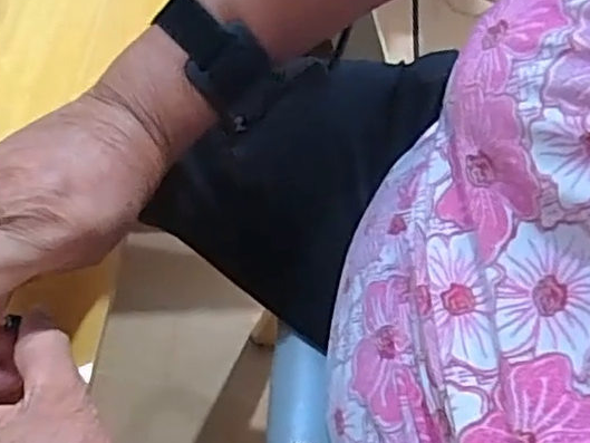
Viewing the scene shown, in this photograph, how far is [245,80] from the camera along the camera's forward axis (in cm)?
33.7

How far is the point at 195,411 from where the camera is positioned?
83.8 centimetres

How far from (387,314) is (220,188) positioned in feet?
0.603

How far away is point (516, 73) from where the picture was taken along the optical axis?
235mm

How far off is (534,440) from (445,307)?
5.5 cm

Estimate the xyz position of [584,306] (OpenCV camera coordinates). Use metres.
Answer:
(0.083, 0.024, 0.224)

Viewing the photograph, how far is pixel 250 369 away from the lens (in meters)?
0.856

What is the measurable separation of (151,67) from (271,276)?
0.204 metres

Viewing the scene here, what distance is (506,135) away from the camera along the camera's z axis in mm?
237

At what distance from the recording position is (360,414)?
1.045 ft

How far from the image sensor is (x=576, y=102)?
214 millimetres

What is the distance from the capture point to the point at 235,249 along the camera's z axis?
1.569ft

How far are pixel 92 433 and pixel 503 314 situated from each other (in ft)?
0.520

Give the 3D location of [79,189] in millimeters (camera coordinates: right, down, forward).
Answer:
(-92, -14, 285)

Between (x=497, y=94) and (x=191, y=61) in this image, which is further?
(x=191, y=61)

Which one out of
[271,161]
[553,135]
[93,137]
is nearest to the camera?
[553,135]

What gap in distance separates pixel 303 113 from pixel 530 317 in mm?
243

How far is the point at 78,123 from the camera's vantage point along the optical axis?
312mm

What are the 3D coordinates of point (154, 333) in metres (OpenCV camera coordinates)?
(-0.170, 0.132, 0.822)

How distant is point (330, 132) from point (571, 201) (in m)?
0.253

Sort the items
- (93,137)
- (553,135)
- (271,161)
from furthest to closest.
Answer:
(271,161)
(93,137)
(553,135)

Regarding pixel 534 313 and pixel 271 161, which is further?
pixel 271 161
